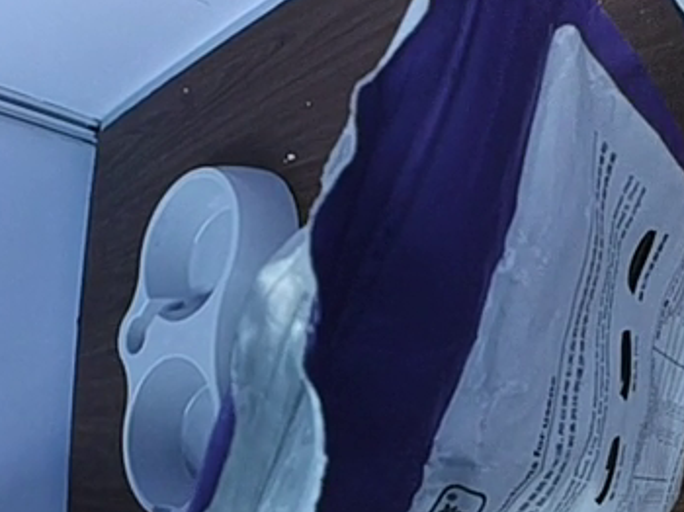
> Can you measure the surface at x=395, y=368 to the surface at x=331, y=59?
48.0 centimetres
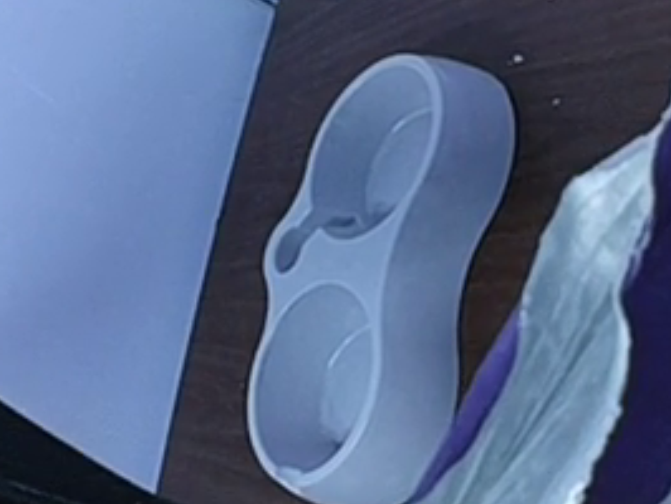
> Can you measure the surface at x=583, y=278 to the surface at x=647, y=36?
42.0 centimetres
